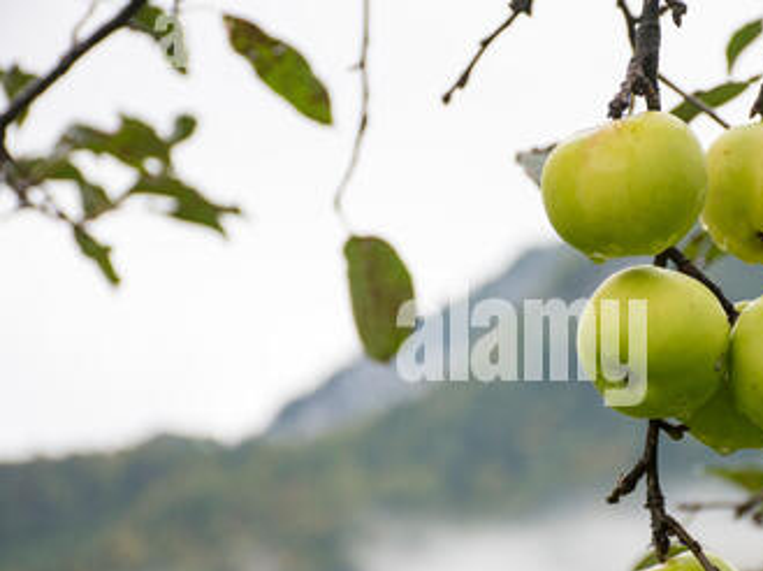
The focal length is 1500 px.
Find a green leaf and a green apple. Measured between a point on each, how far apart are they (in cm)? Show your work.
Green leaf: pixel (379, 295), depth ≈ 75.4 cm
Green apple: pixel (627, 186), depth ≈ 63.2 cm
Gap in the image plane ≈ 12.2 cm
Depth gap = 75.4 − 63.2 = 12.2 cm
Distance = √(gap in the image plane² + depth gap²) = √(12.2² + 12.2²) = 17.3 cm
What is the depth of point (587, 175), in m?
0.642
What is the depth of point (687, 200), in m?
0.642
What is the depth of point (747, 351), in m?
0.658
